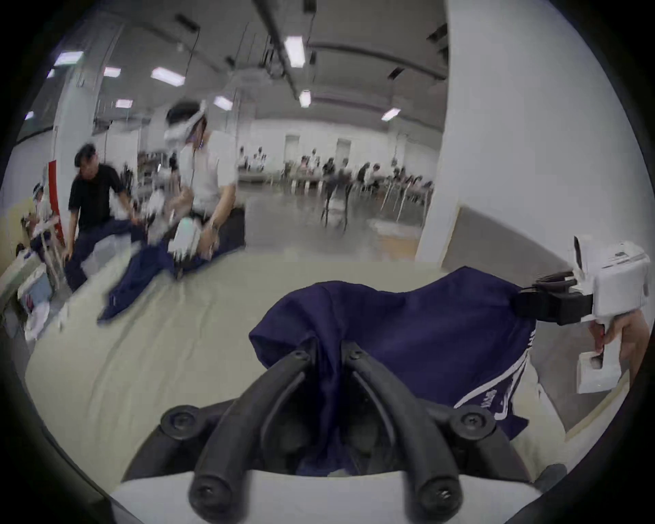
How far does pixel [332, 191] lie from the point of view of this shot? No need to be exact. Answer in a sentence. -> Pixel [332, 191] lies at roughly 112in from the camera.
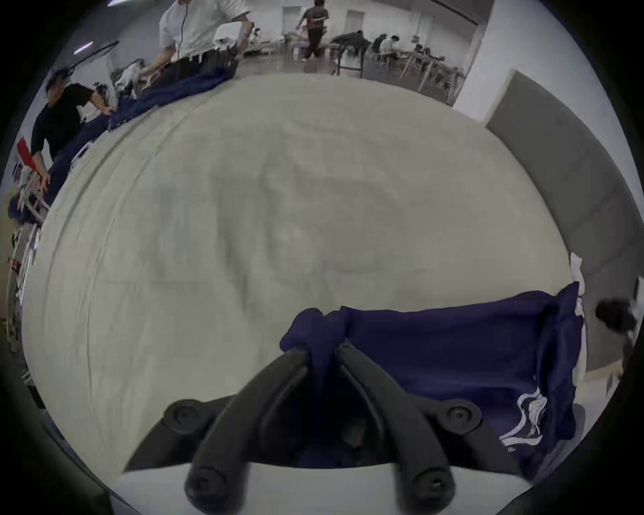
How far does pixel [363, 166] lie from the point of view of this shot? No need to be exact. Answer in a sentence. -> Pixel [363, 166] lies at roughly 9in from the camera.
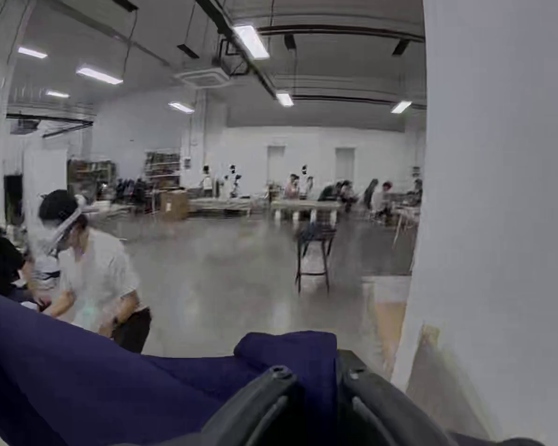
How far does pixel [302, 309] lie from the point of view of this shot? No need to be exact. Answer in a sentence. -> Pixel [302, 309] lies at roughly 104in from the camera.
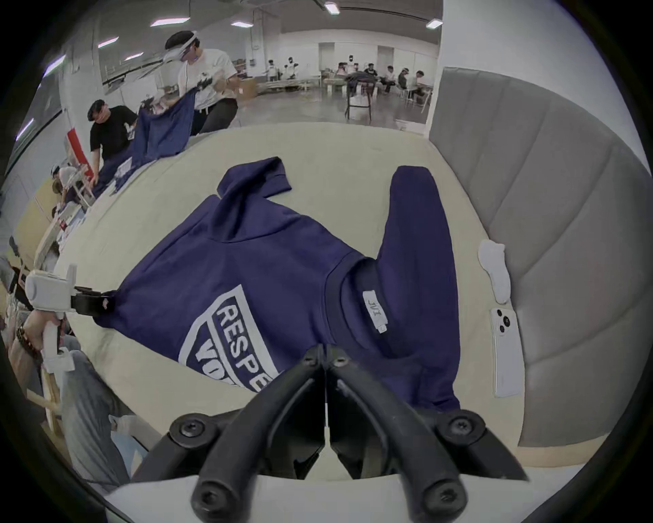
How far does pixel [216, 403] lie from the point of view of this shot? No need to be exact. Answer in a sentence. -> Pixel [216, 403] lies at roughly 7in from the camera.
